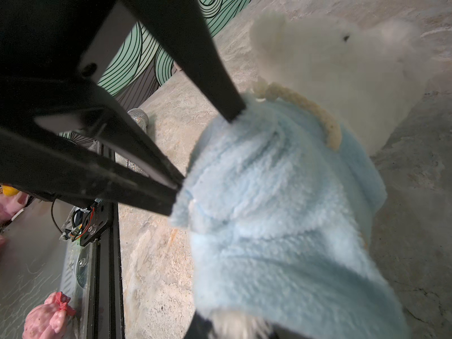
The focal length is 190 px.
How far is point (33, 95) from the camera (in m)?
0.060
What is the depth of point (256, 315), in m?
0.050
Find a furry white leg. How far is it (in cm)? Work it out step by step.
Position in the image: (235, 325)
Opposite edges: (212, 324), (268, 324)
Span in pixels = 268 - 212 = 56 px
Real span ~ 1.6 cm
Distance = focal length * real span / span in pixels = 190 * 1.6 / 56 = 5.4 cm
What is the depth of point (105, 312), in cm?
25.2
